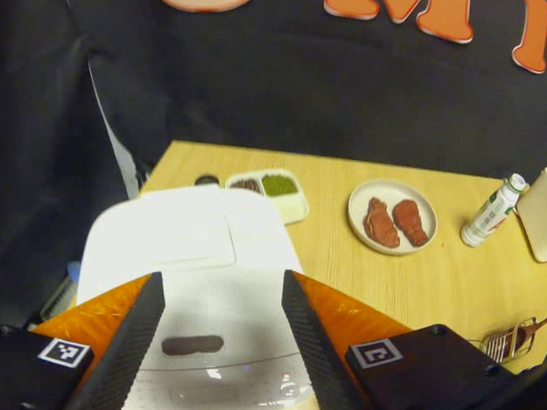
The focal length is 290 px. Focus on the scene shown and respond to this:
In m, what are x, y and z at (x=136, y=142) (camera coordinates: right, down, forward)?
(-0.506, -0.260, 0.927)

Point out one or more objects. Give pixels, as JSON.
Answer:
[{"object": "bottle", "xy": [492, 209]}, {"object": "white rice cooker", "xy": [197, 286]}]

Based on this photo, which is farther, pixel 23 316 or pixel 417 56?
pixel 23 316

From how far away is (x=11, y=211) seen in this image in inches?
19.68

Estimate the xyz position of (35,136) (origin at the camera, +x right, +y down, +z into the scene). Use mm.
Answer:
(-635, -190, 530)

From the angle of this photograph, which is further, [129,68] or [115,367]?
[129,68]

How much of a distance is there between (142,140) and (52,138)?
365 millimetres

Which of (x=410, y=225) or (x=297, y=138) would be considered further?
(x=297, y=138)

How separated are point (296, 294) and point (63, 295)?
115.2 cm

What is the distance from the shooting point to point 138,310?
109mm

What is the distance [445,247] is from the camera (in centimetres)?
51.6

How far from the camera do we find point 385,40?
1.524 feet

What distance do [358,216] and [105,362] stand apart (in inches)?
21.42

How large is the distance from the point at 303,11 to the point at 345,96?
24.5 cm

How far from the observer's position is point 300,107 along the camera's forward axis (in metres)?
0.660

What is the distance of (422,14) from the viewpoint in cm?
38.6

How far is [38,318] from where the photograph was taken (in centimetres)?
69.2

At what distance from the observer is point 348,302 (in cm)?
12.5
